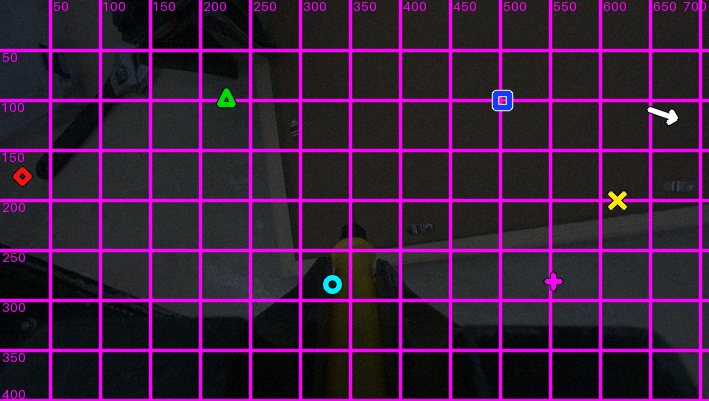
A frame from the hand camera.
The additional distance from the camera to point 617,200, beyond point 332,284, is 0.167 m.
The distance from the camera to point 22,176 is 0.395 m.
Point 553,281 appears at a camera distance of 0.288 m.
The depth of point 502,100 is 0.296 m.
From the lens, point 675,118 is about 0.273 m away.
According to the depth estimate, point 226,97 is 0.350 m from the camera.
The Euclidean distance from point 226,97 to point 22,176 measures 0.258 m.
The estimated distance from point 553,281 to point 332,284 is 0.242 m.
